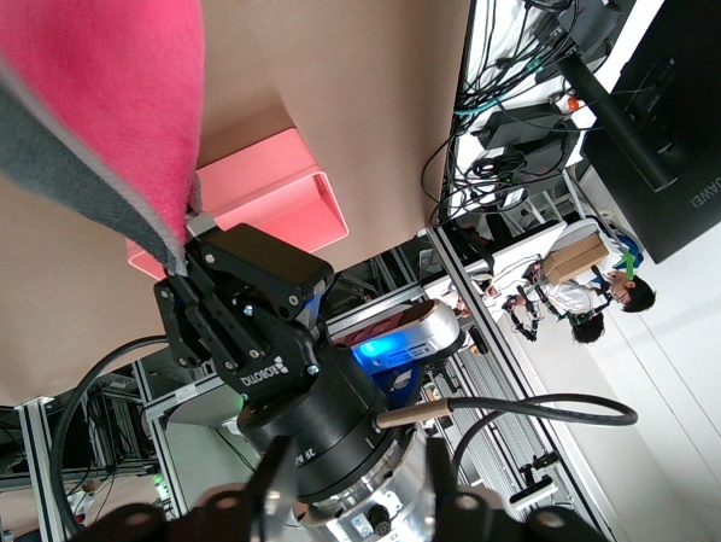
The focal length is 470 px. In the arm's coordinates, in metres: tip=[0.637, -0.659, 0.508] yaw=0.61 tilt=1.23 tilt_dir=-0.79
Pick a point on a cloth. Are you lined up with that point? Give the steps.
Cloth: pixel (109, 87)
Spot straight below the gripper: (171, 21)
Gap right in the picture ~ -0.037 m
Gap up in the picture ~ 0.003 m
Picture right, in the arm's axes = (cos(yaw), sin(yaw)) = (cos(0.61), sin(0.61)) = (0.820, 0.573)
Picture up, in the arm's axes = (-sin(yaw), cos(yaw)) = (-0.573, 0.820)
Move = gap right * picture right + gap up * picture up = -0.037 * (0.820, 0.573) + 0.003 * (-0.573, 0.820) = (-0.032, -0.019) m
New position = tip + move = (0.637, -0.659) + (-0.032, -0.019) = (0.605, -0.678) m
Distance to move = sqrt((-0.032)**2 + (-0.019)**2) = 0.037 m
Lined up (within 0.02 m)? 0.037 >= 0.02, so no
